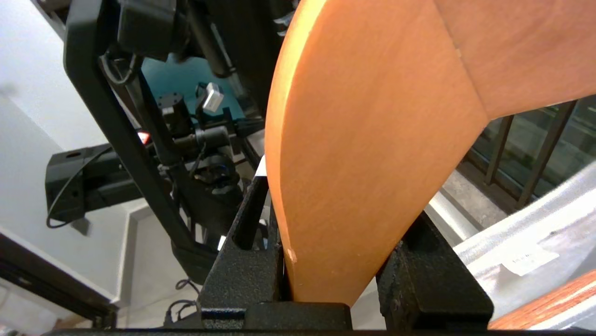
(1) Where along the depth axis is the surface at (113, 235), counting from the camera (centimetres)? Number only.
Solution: 176
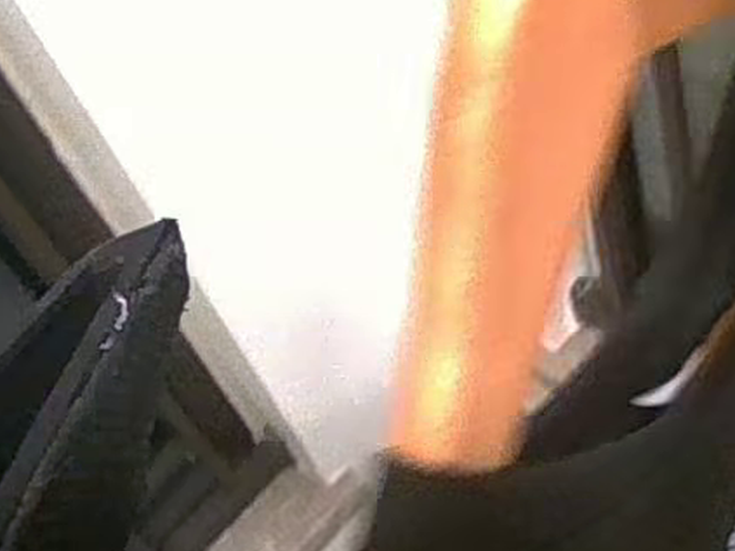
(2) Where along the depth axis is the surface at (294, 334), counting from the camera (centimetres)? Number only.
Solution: 137
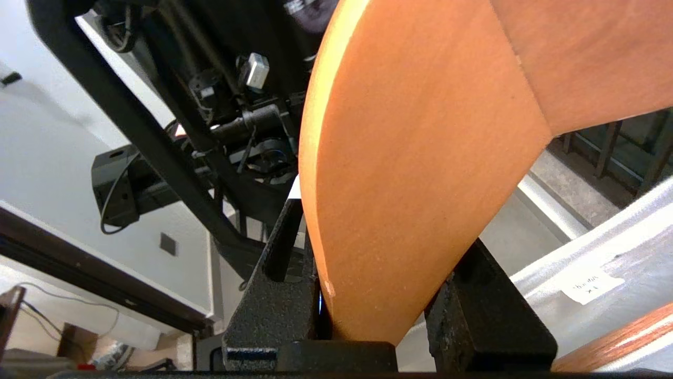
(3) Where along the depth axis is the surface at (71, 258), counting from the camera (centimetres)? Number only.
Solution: 144
